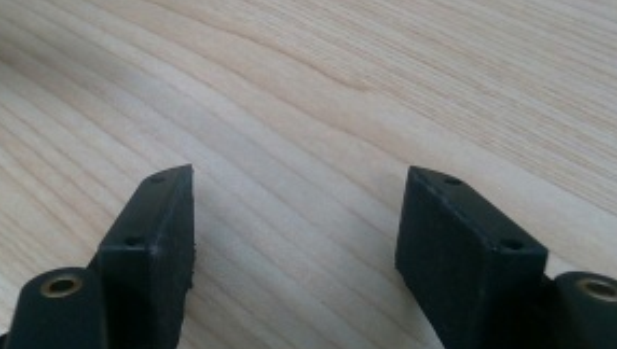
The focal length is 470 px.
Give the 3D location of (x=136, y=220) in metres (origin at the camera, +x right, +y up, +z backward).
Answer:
(-0.027, -0.007, -0.070)

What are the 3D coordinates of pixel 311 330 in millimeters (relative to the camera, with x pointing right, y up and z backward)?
(0, -33, -100)

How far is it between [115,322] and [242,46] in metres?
0.098

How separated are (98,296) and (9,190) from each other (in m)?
0.071

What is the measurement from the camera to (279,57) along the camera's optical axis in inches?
5.54

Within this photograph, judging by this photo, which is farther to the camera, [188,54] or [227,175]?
[188,54]

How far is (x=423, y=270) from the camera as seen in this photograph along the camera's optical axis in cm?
8.6

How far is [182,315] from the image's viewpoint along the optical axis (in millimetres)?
86

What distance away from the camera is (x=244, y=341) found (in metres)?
0.097

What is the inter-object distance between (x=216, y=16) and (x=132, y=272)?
107mm

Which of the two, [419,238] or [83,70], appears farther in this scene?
[83,70]

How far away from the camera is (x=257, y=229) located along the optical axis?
111mm

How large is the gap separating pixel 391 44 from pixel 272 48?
36 mm

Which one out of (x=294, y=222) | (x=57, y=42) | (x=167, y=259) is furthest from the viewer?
(x=57, y=42)

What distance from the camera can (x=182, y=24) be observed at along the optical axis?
0.145 meters

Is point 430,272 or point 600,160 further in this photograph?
point 600,160

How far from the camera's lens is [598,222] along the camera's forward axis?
12.1 cm

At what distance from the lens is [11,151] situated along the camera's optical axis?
0.116 m

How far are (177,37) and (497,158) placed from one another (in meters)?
0.098

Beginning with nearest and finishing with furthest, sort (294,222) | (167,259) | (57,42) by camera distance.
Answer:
(167,259) → (294,222) → (57,42)

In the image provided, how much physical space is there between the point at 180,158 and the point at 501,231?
7.9cm

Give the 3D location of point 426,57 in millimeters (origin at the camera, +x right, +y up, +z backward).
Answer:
(35, 35, -146)

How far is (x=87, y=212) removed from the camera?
109mm
